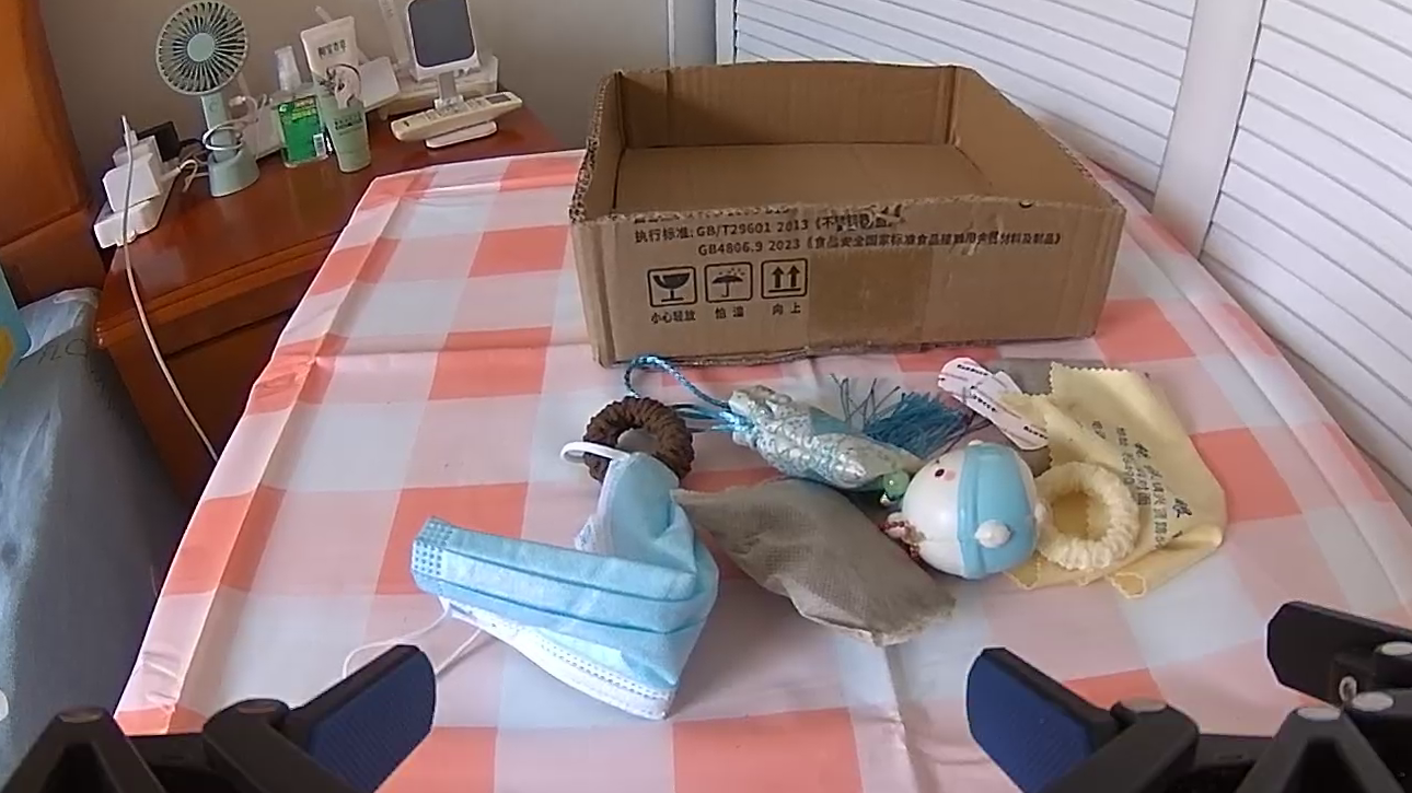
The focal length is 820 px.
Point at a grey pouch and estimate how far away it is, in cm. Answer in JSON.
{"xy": [799, 538], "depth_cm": 26.4}
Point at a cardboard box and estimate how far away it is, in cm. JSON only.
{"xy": [732, 252], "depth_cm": 33.9}
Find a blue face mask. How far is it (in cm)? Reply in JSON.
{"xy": [611, 613], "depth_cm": 22.9}
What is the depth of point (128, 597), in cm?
53.0
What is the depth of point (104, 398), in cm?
59.1
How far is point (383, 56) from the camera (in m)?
0.89
